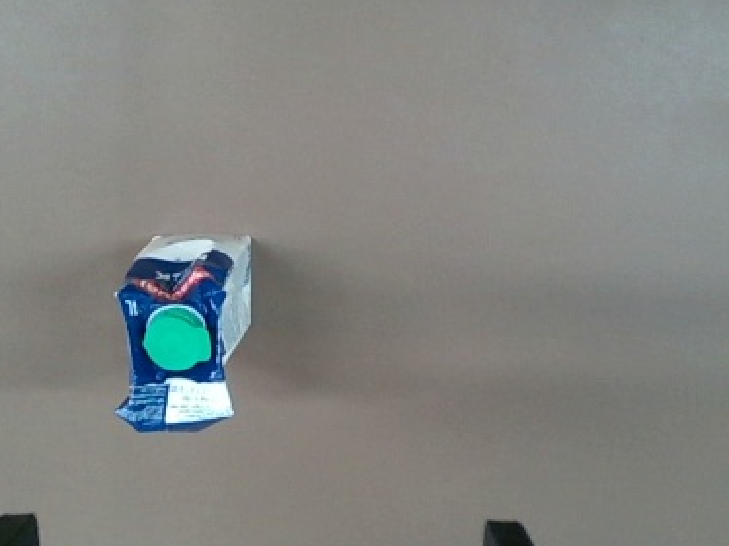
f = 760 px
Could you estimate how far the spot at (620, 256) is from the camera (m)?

around 0.602 metres

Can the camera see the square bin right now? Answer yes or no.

no

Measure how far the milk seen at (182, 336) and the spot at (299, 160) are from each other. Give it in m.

around 0.211 metres

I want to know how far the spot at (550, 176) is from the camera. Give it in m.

around 0.583 metres

